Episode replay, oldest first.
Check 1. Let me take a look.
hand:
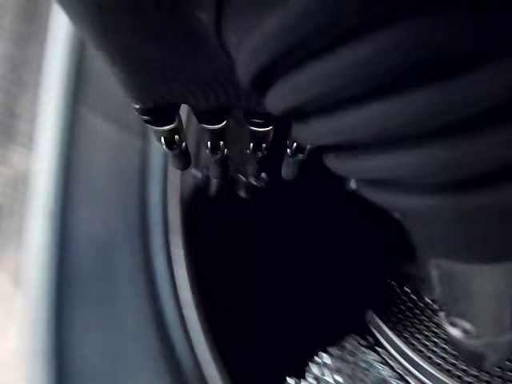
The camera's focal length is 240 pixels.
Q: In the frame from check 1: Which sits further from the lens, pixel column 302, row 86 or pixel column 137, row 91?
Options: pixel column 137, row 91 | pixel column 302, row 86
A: pixel column 137, row 91
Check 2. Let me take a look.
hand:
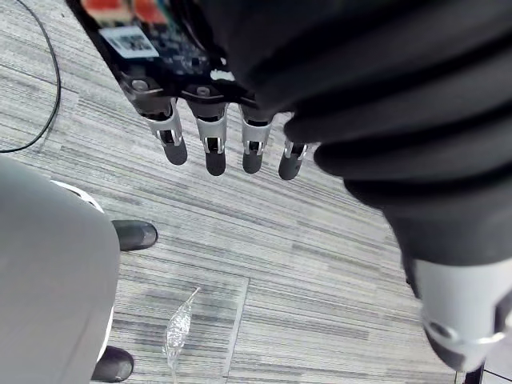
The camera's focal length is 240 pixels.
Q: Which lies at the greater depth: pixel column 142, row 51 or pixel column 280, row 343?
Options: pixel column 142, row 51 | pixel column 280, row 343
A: pixel column 280, row 343
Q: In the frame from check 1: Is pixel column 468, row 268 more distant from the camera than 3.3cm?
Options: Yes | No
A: Yes
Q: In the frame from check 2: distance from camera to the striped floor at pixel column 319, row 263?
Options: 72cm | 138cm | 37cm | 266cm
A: 72cm
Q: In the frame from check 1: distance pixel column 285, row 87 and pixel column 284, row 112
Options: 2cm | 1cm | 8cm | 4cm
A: 1cm
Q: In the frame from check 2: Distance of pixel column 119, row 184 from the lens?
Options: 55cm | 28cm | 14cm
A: 55cm
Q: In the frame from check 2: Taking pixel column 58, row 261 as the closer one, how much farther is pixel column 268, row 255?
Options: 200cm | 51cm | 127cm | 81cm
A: 51cm
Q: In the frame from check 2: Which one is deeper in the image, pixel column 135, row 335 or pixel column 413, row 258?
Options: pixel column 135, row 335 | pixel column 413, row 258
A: pixel column 135, row 335
